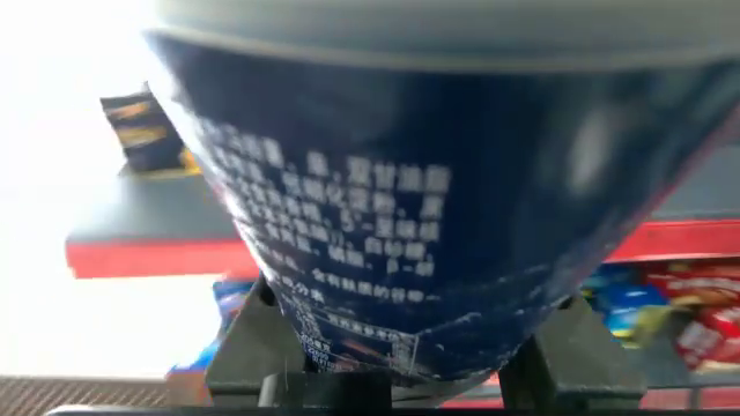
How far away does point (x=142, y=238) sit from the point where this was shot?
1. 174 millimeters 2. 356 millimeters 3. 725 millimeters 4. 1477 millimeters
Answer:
2
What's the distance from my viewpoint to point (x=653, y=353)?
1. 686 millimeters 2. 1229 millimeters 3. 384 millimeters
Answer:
1
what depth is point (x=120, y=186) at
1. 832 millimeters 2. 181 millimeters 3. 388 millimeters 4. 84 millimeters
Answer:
3
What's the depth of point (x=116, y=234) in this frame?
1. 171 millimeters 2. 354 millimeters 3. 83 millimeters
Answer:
2
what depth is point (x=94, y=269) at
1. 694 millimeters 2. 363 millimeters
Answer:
2
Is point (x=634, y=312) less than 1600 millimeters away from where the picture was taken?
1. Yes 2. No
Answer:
1
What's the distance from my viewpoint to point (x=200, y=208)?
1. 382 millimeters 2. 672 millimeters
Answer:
1
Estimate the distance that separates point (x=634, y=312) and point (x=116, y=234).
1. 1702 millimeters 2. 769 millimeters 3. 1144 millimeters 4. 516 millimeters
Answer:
2
